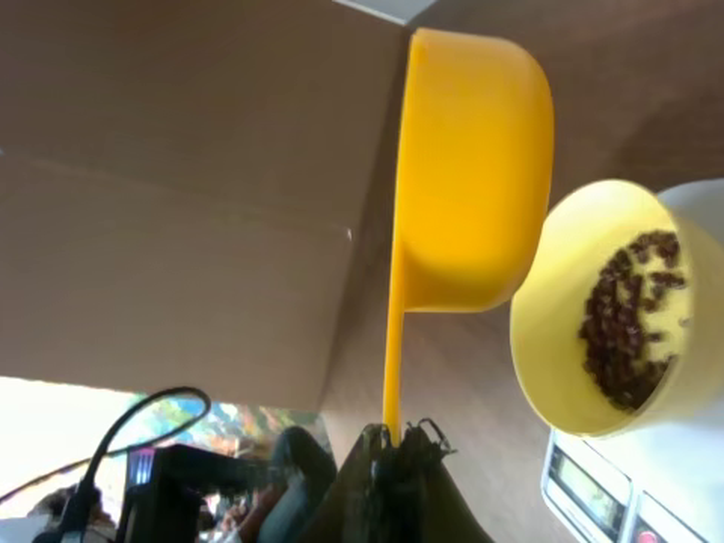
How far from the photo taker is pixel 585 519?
0.928 feet

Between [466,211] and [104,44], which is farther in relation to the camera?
[104,44]

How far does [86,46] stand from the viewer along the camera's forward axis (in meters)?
0.868

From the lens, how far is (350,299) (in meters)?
0.970

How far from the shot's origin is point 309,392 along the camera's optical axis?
1089 mm

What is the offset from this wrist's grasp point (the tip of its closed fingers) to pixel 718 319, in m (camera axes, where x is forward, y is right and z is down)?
(0.083, 0.130, -0.016)

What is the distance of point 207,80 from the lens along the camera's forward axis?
90.7 centimetres

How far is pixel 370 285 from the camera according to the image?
0.860m

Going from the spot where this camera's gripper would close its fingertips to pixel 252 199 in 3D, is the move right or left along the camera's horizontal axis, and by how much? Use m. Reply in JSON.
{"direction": "left", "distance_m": 0.218}

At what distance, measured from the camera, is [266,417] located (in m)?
2.918

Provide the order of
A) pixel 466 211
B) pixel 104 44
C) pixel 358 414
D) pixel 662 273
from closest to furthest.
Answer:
1. pixel 466 211
2. pixel 662 273
3. pixel 358 414
4. pixel 104 44

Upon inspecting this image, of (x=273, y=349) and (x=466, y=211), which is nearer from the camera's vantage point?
(x=466, y=211)

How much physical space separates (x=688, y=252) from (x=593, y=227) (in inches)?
3.13

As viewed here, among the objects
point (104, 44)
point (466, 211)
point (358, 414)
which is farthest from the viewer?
point (104, 44)

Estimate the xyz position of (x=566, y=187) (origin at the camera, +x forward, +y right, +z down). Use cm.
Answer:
(38.3, 16.5, -6.8)

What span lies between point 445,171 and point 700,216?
0.587 ft

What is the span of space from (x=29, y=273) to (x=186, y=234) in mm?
286

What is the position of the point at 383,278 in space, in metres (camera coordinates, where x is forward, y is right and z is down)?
(0.799, 0.037, 0.011)

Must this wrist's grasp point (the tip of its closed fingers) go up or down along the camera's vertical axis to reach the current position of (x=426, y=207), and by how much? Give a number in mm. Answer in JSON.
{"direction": "up", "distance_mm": 48}

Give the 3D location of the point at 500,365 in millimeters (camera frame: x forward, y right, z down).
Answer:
(430, 124, 84)

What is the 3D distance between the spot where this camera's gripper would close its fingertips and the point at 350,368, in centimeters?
81.6

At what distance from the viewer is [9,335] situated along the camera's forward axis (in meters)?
0.968

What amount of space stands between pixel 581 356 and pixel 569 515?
11.0 cm

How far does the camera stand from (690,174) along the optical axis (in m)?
0.273

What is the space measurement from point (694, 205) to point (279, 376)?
0.951 m

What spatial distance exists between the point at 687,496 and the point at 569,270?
125 mm
